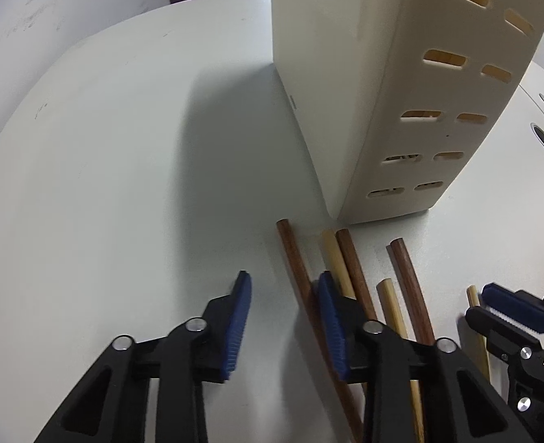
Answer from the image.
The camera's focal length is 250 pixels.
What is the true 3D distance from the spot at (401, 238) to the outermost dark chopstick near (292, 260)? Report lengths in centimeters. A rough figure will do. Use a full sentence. The vector from the spot at (401, 238) to the outermost dark chopstick near (292, 260) has a length of 7cm.
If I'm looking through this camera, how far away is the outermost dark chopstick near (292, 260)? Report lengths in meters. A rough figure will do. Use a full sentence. The distance from the camera to the outermost dark chopstick near (292, 260) is 0.13m.
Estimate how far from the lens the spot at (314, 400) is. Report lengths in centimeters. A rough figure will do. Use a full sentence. Along the camera's viewing axis, the spot at (314, 400) is 10cm out.
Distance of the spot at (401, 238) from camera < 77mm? no
